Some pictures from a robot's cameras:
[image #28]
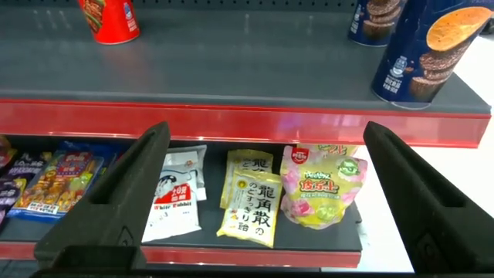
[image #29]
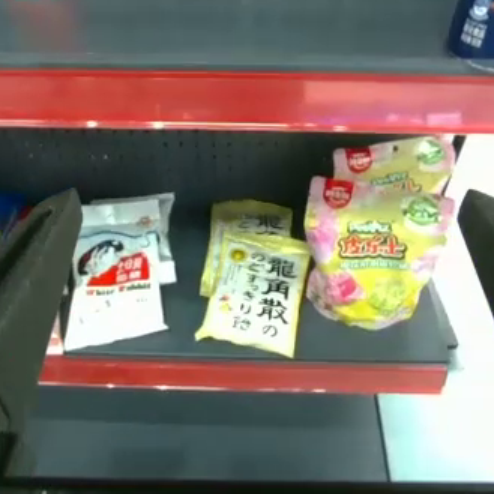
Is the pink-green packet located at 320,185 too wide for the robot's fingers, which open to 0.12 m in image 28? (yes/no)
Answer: Yes
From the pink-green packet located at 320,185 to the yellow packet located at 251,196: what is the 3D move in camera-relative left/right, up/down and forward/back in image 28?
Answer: 0.145 m left, 0.046 m down, 0.102 m forward
